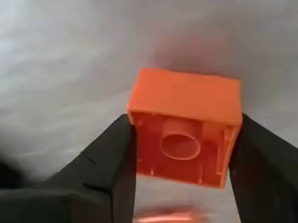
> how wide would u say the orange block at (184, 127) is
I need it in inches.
1.2 in
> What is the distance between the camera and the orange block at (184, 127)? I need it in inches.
3.6 in
